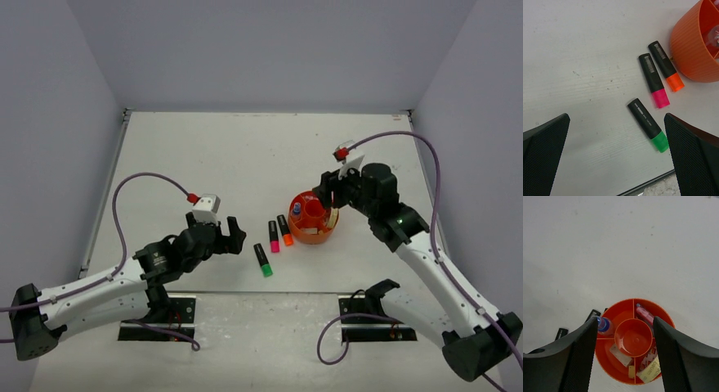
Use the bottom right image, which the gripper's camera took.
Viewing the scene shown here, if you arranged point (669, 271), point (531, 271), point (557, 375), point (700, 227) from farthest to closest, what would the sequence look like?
point (531, 271) > point (700, 227) > point (669, 271) > point (557, 375)

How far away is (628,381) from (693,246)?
37.2 cm

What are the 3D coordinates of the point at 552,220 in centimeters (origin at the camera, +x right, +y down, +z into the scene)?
(-22.4, -24.0, 53.5)

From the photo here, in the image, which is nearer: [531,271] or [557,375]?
[557,375]

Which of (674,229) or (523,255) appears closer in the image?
(674,229)

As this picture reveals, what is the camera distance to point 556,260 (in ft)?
1.57

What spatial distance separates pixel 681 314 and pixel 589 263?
28.2 centimetres

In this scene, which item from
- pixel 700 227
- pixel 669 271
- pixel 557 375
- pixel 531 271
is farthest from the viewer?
pixel 531 271

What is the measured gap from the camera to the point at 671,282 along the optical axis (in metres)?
0.41

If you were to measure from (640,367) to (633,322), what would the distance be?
0.246 ft

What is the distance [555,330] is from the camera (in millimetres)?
406

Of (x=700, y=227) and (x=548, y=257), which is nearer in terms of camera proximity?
(x=700, y=227)

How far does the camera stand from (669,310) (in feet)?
1.25

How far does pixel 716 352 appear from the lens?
0.07 meters

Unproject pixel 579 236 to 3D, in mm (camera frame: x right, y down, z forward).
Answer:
(-128, -175, 497)

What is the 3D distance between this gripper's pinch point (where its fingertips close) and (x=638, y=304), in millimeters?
163

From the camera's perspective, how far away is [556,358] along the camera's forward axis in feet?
0.21

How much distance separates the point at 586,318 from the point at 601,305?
0.161 ft

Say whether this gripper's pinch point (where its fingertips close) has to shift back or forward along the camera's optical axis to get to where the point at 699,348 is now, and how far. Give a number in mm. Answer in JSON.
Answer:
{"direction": "back", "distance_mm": 75}

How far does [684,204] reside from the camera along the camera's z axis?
0.48m

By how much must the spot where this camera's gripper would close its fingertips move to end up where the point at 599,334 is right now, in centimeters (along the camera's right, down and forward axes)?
(-4.2, 5.2, 13.9)

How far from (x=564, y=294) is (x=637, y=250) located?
23.2cm

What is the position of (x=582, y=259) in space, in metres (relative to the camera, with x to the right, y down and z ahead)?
(-0.112, -0.100, 0.467)

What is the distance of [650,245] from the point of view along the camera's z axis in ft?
1.48

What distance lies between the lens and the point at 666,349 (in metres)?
0.10

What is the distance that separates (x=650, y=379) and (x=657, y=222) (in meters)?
0.42

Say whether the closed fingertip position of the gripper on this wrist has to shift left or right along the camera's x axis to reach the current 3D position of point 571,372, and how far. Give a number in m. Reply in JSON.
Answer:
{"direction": "left", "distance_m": 0.029}
